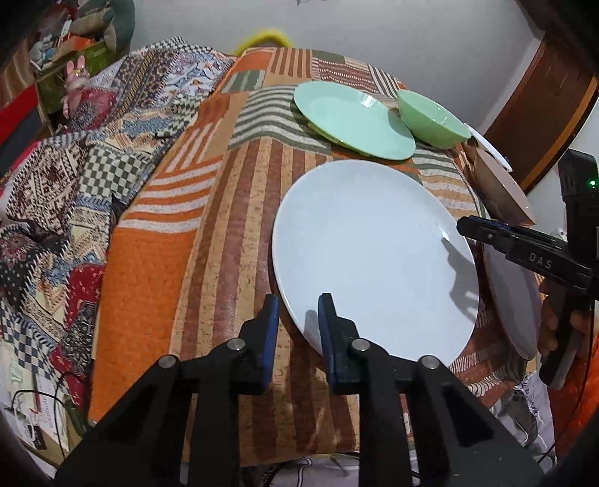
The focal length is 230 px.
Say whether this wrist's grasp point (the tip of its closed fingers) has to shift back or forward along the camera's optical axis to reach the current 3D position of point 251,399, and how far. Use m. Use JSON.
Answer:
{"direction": "back", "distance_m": 0.026}

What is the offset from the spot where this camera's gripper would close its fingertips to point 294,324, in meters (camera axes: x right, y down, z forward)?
(-0.003, 0.016, 0.005)

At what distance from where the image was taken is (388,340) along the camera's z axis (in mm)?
137

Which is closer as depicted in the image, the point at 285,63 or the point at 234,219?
the point at 234,219

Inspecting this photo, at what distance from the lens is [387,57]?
1.108 metres

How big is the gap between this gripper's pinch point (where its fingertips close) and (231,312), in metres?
0.041

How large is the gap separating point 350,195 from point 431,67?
1.840 m

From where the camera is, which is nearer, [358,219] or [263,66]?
[358,219]

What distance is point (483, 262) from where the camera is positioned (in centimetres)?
19.2

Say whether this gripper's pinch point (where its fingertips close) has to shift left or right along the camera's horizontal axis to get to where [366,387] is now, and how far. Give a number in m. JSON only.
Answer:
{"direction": "right", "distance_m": 0.022}

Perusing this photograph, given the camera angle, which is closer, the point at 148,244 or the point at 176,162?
the point at 148,244

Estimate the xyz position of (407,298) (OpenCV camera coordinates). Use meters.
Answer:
(0.083, 0.044, 0.161)

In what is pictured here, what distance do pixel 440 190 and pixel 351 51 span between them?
1455 millimetres

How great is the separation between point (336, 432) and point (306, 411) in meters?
0.024

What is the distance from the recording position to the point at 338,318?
102mm

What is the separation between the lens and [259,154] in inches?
7.88

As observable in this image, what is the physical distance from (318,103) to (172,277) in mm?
283

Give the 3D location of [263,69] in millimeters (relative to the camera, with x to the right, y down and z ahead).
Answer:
(-95, -448, 467)

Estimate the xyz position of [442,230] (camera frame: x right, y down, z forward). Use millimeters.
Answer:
(143, -12, 199)

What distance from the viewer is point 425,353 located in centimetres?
13.4

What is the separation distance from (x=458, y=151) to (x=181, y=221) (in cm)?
43.4

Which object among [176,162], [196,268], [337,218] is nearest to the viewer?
[196,268]

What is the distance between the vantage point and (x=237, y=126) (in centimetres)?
24.8

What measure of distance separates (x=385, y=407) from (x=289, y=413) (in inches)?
3.16

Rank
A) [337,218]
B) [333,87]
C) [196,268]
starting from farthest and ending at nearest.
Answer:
[333,87]
[337,218]
[196,268]

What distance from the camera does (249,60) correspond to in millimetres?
503

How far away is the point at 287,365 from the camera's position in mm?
121
